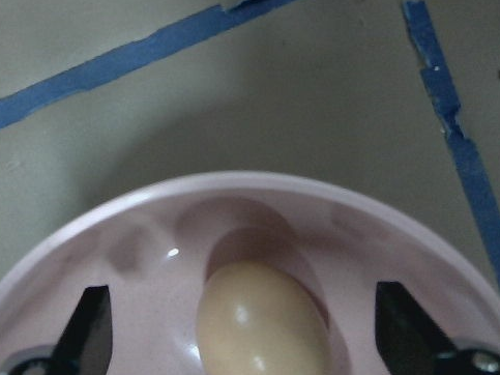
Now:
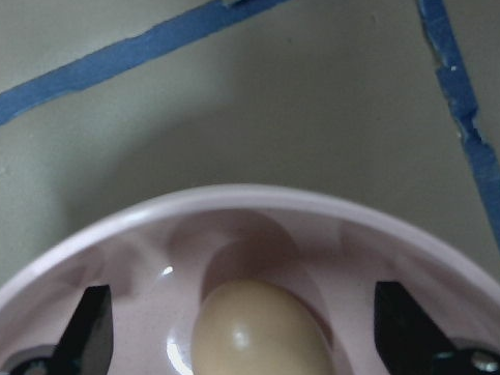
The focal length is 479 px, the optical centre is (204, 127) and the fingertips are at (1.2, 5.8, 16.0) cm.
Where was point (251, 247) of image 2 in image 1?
[251, 231]
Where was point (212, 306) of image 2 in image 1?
[215, 288]
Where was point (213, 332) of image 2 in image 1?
[216, 314]
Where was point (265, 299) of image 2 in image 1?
[265, 280]
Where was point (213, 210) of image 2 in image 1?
[217, 191]
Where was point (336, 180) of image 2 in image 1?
[329, 172]
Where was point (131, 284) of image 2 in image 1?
[138, 265]
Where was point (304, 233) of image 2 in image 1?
[300, 222]
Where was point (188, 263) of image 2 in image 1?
[193, 245]
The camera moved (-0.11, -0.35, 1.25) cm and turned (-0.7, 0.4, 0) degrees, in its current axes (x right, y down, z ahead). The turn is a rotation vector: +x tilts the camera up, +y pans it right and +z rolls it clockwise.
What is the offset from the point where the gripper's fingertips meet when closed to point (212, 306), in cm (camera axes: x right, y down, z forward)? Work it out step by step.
In image 1: (215, 288)
Lens distortion: small
Without the rotation = (215, 288) rotated by (0.7, -0.4, 0) degrees = (212, 281)
Parallax in y = 281 - 306 = -25 px
Pixels from centre = 281 - 127 = 154 px
Depth = (focal length × move down - pixels from centre × move ahead) / parallax = (479 × (-0.35) - 154 × 1.25) / (-25) = (-167.65 - 192.5) / (-25) = -360.15 / (-25) = 14.4 cm
Right of the camera = (x - centre x) × depth / focal length = (212 - 204) × 14.4 / 479 = 0.2 cm
Down from the camera = (y - centre y) × depth / focal length = (306 - 127) × 14.4 / 479 = 5.4 cm
Offset = (right, down, depth) - fingertips = (0.2, 5.4, 14.4) - (1.2, 5.8, 16.0) = (-1.0, -0.4, -1.6) cm
Between the fingers? yes
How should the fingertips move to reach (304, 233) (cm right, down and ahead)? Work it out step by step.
In image 1: (300, 222)
Lens distortion: small
Without the rotation = (300, 222) rotated by (0.7, -0.4, 0) degrees = (296, 216)
Parallax in y = 216 - 233 = -17 px
Pixels from centre = 216 - 127 = 89 px
Depth = (focal length × move down - pixels from centre × move ahead) / parallax = (479 × (-0.35) - 89 × 1.25) / (-17) = (-167.65 - 111.25) / (-17) = -278.9 / (-17) = 16.4 cm
Right of the camera = (x - centre x) × depth / focal length = (304 - 204) × 16.4 / 479 = 3.4 cm
Down from the camera = (y - centre y) × depth / focal length = (233 - 127) × 16.4 / 479 = 3.6 cm
Offset = (right, down, depth) - fingertips = (3.4, 3.6, 16.4) - (1.2, 5.8, 16.0) = (2.2, -2.2, 0.4) cm
Between the fingers? no
